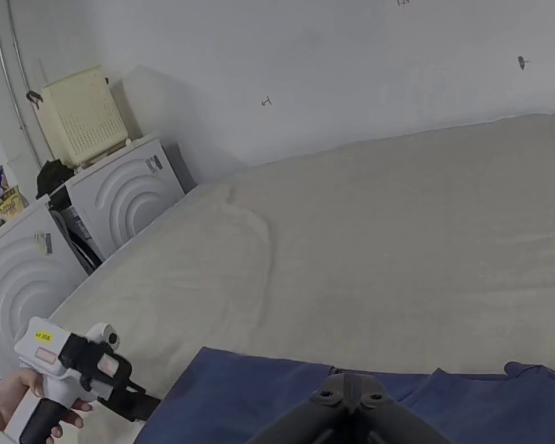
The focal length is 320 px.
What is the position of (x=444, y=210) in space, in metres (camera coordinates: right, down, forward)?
(0.280, -0.022, 0.494)

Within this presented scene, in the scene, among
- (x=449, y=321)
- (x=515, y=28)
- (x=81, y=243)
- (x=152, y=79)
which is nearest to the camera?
(x=449, y=321)

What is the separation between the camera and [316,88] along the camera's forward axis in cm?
118.3

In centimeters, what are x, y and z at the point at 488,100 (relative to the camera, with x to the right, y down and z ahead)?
(68.5, -42.8, 87.1)

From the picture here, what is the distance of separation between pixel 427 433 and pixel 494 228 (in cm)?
43.6

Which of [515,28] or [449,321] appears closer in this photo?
[449,321]

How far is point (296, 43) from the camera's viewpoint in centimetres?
112.5

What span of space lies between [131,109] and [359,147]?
1.437 m

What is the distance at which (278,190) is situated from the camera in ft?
3.119

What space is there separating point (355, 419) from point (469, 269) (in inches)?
13.80

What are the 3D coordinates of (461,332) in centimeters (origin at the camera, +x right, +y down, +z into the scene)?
(18.8, 11.7, 28.5)

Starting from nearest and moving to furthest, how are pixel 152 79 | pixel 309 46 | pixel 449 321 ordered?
pixel 449 321 → pixel 309 46 → pixel 152 79

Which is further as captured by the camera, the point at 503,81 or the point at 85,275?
the point at 85,275

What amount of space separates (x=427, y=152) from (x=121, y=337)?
0.840 m

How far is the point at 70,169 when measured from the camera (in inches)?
56.39

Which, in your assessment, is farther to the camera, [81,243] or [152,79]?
[152,79]

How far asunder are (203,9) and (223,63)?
0.275 m

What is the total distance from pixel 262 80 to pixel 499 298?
4.061 ft

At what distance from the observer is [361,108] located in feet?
3.704

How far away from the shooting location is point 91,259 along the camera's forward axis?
1.271 m

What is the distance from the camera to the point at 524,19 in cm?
67.6

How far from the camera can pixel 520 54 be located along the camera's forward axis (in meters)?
0.739

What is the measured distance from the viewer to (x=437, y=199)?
53.3 centimetres
